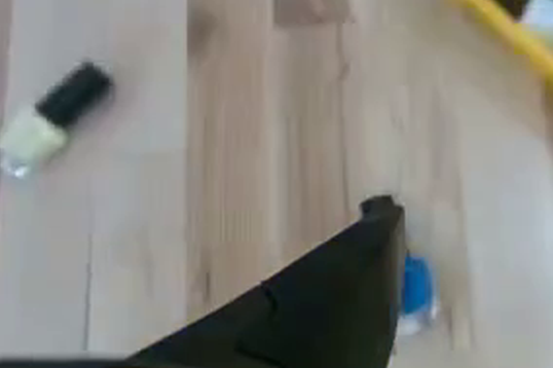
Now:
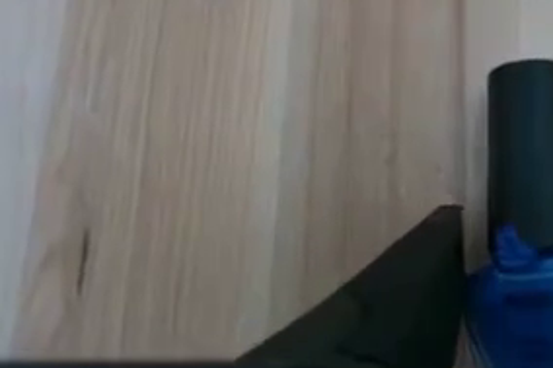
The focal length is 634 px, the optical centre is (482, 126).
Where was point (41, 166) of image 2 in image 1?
[186, 248]
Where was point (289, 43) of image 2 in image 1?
[277, 190]
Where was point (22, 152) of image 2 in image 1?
[177, 244]
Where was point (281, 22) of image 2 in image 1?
[273, 181]
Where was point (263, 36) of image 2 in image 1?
[267, 187]
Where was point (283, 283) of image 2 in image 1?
hidden
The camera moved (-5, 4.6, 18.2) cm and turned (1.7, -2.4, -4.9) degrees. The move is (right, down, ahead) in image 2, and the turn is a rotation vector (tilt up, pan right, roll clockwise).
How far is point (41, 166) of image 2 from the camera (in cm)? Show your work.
Match in image 1: (186, 248)
Lens distortion: small
Corrected for the turn = (186, 248) rotated by (-1.7, 2.4, 4.9) degrees = (206, 241)
Shift in x = 206 - 41 = 165 px
Pixels from centre = 206 - 482 = -276 px
Depth = (focal length × move right - pixels from centre × move ahead) / shift = (634 × (-5) - (-276) × 18.2) / 165 = (-3170 - (-5023.2)) / 165 = 1853.2 / 165 = 11.2 cm
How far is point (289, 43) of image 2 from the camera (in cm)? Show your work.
Match in image 1: (277, 190)
Lens distortion: small
Corrected for the turn = (277, 190) rotated by (-1.7, 2.4, 4.9) degrees = (300, 192)
Shift in y = 192 - 43 = 149 px
Pixels from centre = 192 - 126 = 66 px
Depth = (focal length × move down - pixels from centre × move ahead) / shift = (634 × 4.6 - 66 × 18.2) / 149 = (2916.4 - 1201.2) / 149 = 1715.2 / 149 = 11.5 cm
